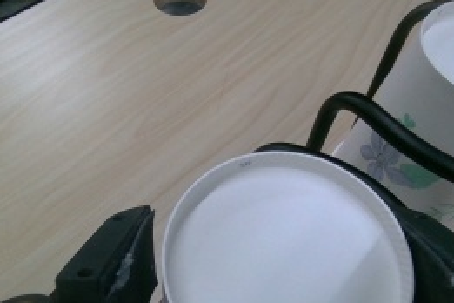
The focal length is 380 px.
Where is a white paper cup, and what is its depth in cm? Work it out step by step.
Location: (287, 263)
Endpoints: (164, 283), (413, 283)
Span in the image = 413 - 164 = 249 px
Physical span ≈ 4.9 cm
Distance = focal length · physical span / span in the image = 380 · 4.9 / 249 = 7.5 cm
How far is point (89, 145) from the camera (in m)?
0.265
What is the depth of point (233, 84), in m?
0.299
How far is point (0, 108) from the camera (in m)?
0.278
